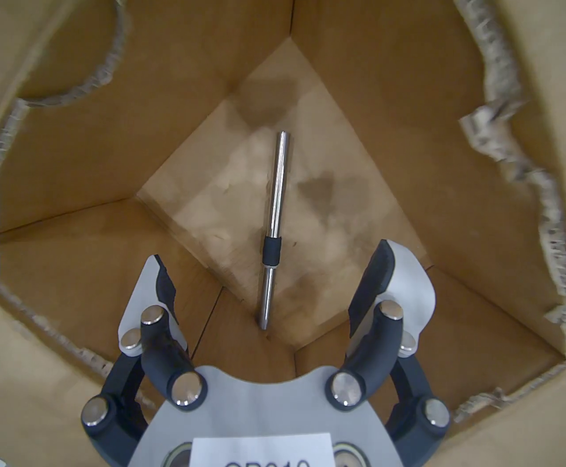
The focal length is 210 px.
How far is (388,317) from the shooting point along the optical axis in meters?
0.076

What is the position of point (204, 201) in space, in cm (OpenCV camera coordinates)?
(-7.9, -3.0, 23.0)

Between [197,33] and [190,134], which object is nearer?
[197,33]

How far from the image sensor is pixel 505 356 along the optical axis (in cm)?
14.2

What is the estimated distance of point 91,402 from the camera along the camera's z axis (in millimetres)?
62

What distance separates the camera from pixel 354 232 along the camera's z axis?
0.247m

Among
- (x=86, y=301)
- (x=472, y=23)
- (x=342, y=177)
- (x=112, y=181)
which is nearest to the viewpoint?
(x=472, y=23)

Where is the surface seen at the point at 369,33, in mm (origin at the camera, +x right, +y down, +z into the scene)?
(49, -106, 108)

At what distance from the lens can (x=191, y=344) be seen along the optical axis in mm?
177

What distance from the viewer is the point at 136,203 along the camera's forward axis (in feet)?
0.727

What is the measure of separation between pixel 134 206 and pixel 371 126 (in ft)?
0.776

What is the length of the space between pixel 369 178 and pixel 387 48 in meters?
0.133

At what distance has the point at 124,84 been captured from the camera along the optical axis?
0.318ft

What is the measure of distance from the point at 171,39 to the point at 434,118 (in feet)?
0.454

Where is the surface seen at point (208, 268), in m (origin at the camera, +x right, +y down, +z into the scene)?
(-0.084, 0.046, 0.257)

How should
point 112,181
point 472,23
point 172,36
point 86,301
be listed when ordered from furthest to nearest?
point 112,181, point 86,301, point 172,36, point 472,23

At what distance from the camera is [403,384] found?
76mm

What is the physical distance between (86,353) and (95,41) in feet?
0.473

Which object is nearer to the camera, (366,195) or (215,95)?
(215,95)

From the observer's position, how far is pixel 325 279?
0.267 meters

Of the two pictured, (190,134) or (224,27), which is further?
(190,134)

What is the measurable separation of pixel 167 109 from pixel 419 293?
180mm

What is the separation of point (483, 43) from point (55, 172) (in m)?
0.196
